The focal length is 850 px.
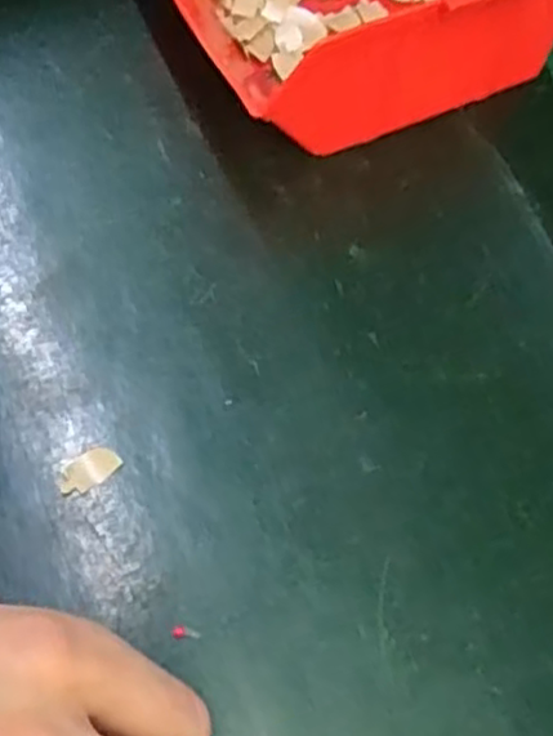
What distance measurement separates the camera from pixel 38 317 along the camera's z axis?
268 millimetres

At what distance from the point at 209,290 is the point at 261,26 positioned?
11.5cm

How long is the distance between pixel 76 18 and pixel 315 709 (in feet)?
0.855

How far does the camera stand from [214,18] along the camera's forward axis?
1.043 feet

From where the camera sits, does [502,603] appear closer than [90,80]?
Yes

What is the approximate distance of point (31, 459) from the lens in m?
0.248

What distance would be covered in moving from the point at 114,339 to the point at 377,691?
13.0cm

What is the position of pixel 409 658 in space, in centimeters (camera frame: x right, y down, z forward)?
(3.6, 8.0, 24.0)

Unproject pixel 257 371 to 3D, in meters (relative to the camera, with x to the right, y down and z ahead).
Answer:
(-0.007, 0.001, 0.270)

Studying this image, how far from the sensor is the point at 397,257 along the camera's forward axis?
29.5 cm

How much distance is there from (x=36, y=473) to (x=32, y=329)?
4.8 cm

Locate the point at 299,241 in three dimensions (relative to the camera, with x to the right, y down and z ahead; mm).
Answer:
(8, -44, 292)

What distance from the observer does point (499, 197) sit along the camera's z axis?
30.5cm

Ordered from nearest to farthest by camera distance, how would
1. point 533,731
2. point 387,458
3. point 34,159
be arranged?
point 533,731 → point 387,458 → point 34,159

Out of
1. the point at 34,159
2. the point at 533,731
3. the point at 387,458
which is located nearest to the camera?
the point at 533,731

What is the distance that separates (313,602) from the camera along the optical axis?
0.792 feet

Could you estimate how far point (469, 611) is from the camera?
24.7 centimetres

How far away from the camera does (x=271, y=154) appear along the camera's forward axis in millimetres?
304

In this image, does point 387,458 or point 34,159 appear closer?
point 387,458

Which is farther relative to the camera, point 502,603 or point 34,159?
point 34,159

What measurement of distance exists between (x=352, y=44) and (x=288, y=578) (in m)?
0.157

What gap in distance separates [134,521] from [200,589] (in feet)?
0.090

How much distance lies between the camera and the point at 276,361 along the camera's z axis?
0.272 metres
